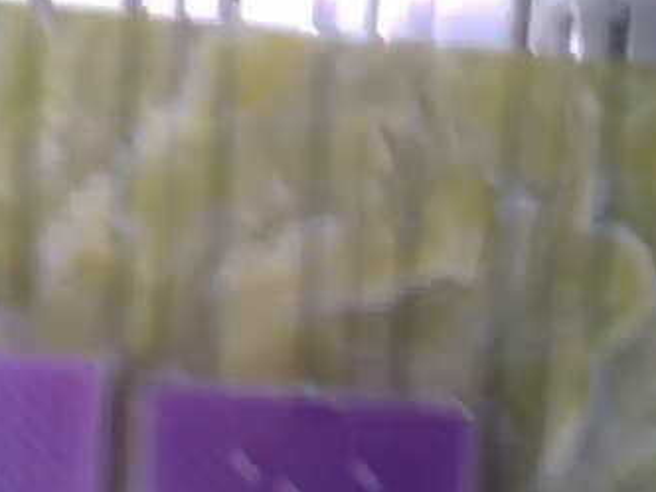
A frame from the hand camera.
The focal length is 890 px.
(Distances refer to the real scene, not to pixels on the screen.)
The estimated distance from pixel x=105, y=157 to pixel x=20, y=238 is 5 centimetres.
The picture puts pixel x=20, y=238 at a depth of 37 centimetres.
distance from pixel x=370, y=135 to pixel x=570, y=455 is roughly 16 centimetres
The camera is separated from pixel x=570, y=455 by 37 centimetres.
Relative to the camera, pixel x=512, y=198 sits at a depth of 37 centimetres.
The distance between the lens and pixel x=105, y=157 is 37 centimetres.
